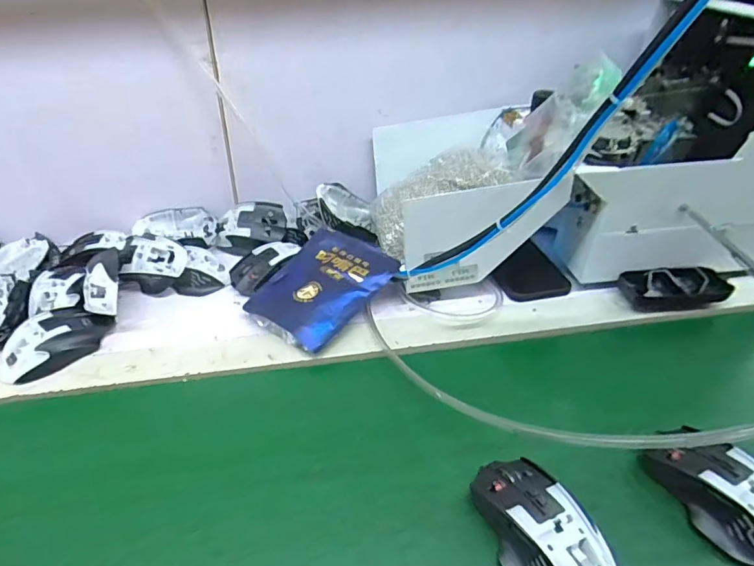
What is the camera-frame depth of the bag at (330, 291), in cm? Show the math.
Opposite edges: (276, 333), (367, 242)
True size parallel to the image plane ≈ 15.2 cm
Size in the image = √((367 − 276)² + (333 − 242)²) = 129 px
Focal length ≈ 500 px
Depth = focal length × true size ÷ size in the image = 500 × 15.2 ÷ 129 = 58.9 cm
